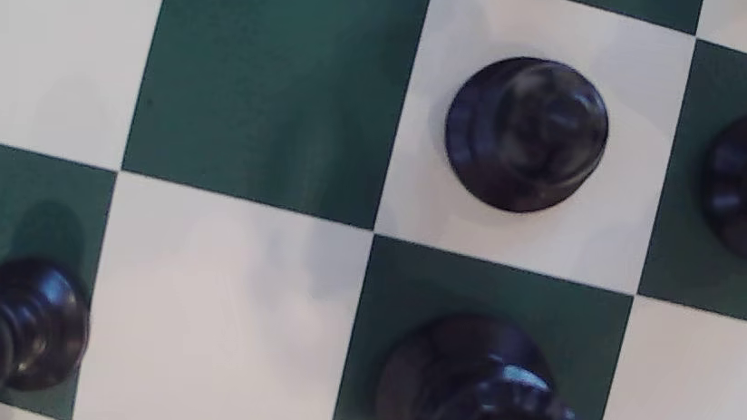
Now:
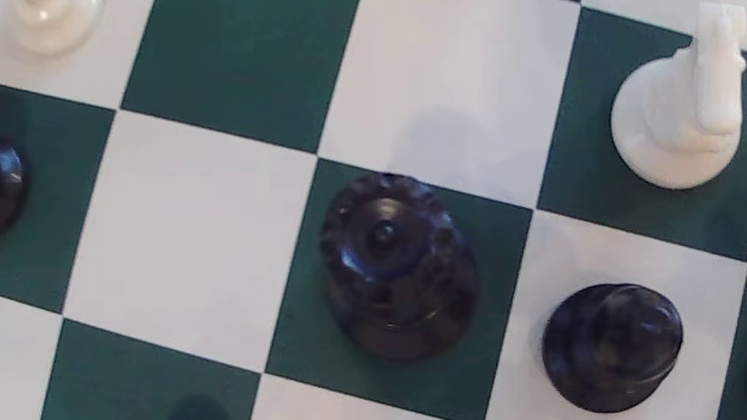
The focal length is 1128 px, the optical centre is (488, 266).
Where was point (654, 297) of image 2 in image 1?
[574, 79]
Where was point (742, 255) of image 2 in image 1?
[688, 27]
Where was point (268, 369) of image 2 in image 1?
[125, 166]
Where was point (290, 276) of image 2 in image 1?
[151, 56]
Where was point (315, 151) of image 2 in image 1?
out of view
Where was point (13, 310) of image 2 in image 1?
out of view
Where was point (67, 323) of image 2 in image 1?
out of view
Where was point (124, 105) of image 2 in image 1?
out of view
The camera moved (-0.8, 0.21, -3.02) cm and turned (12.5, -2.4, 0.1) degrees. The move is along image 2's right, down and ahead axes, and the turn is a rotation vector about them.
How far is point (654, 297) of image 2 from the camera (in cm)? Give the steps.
Same point in image 1: (574, 79)
Lens distortion: small
Without the rotation = (574, 79) rotated by (-12.5, 2.4, -0.1) degrees = (620, 326)
Parallax in x = 620 - 654 = -34 px
Pixels from centre = 620 - 488 = 132 px
Depth = (focal length · move right - pixels from centre · move ahead) / parallax = (1128 · (-0.8) - 132 · (-3.02)) / (-34) = (-902.4 - (-398.64)) / (-34) = -503.76 / (-34) = 14.8 cm
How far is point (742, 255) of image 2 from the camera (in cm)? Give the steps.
Same point in image 1: (688, 27)
Lens distortion: too large to triangulate
Depth ≈ 18.5 cm
